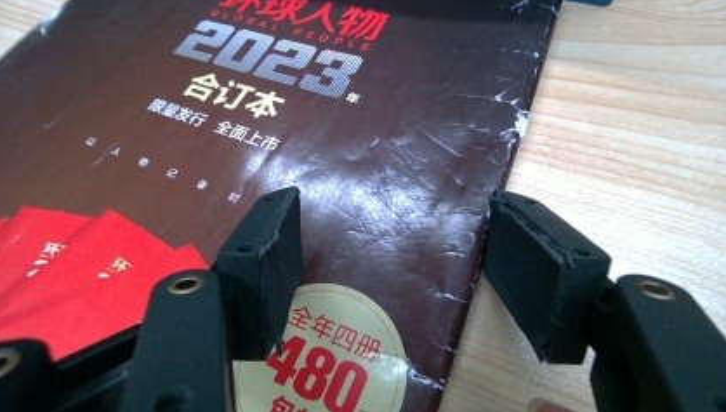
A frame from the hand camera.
Pixel (198, 47) has a depth from the camera of 16.5 cm.
From the lens, pixel (23, 108) is about 15.7 cm away.
From the lens, pixel (525, 200) is about 9.3 cm away.
The distance from the camera to pixel (103, 127) is 14.8 cm.
In camera coordinates, pixel (68, 172) has a depth of 14.0 cm.
Relative to the camera, pixel (586, 59) sits at a depth of 14.6 cm.
Along the camera's viewing axis, pixel (134, 287) is 10.9 cm out.
